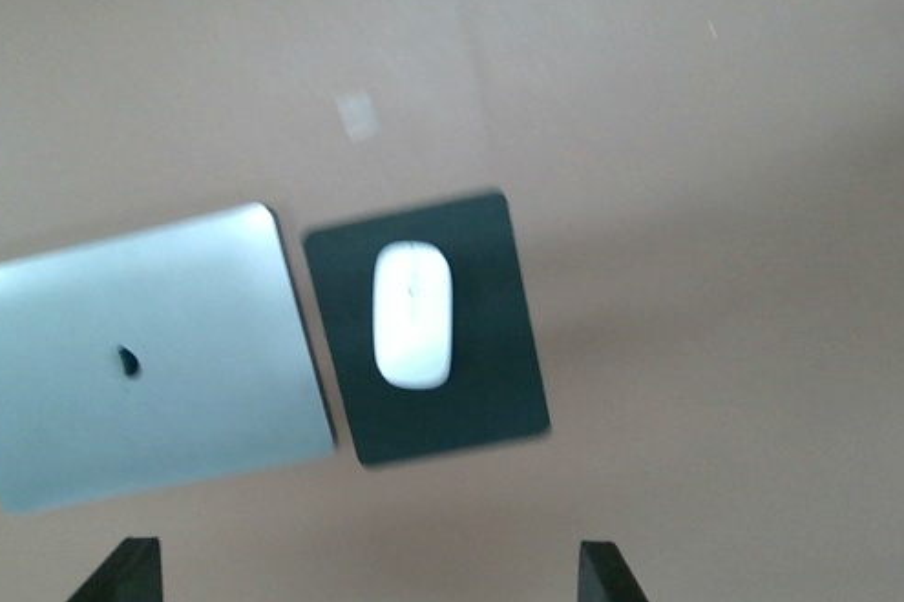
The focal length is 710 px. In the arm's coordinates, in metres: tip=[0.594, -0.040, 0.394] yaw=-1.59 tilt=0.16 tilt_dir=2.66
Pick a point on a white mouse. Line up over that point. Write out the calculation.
White mouse: at (413, 274)
Where the gripper would land: (439, 254)
Gap right in the image: about -0.020 m
Gap up in the image: about -0.015 m
Image right, in the arm's axes = (cos(yaw), sin(yaw)) = (cos(-1.59), sin(-1.59)) = (-0.019, -1.000)
Image up, in the arm's axes = (-sin(yaw), cos(yaw)) = (1.000, -0.019)
Move = gap right * image right + gap up * image up = -0.020 * (-0.019, -1.000) + (-0.015) * (1.000, -0.019) = (-0.015, 0.020) m
New position = tip + move = (0.594, -0.040) + (-0.015, 0.020) = (0.579, -0.020) m
Length of the move = sqrt((-0.015)^2 + 0.020^2) = 0.025 m
Lined up already (within 0.02 m)? 0.025 >= 0.02, so no
